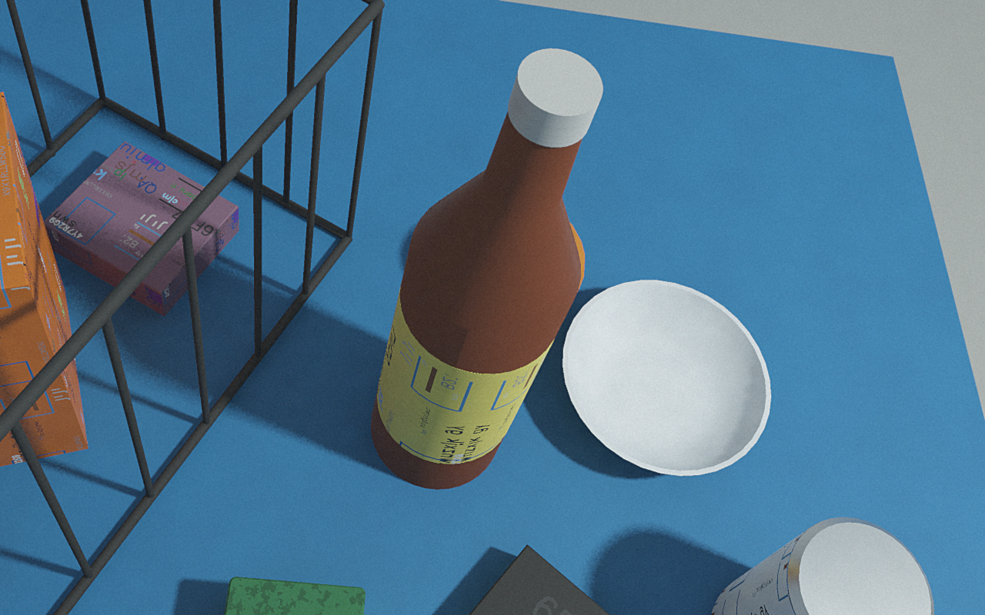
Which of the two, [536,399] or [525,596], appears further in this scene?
[536,399]

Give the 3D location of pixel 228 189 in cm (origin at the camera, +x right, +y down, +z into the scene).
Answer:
(-16.7, -7.5, 67.3)

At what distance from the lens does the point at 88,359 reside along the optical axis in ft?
1.965

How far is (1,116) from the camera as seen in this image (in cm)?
46.0

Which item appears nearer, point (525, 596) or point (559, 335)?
point (525, 596)

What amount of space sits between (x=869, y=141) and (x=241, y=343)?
1.613 feet

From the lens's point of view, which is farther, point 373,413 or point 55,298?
point 373,413

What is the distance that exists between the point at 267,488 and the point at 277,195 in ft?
0.629

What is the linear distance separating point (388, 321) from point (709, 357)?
0.665 feet

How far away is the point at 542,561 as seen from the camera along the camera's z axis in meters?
0.566

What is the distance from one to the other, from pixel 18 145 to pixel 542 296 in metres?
0.259

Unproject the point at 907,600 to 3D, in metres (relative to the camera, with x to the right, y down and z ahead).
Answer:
(0.196, 0.139, 0.500)

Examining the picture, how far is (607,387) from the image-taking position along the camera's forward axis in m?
0.649

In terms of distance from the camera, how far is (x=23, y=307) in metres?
0.437

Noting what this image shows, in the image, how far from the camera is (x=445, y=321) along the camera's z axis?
17.48 inches

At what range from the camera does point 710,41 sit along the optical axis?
823 mm

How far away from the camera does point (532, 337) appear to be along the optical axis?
1.477ft
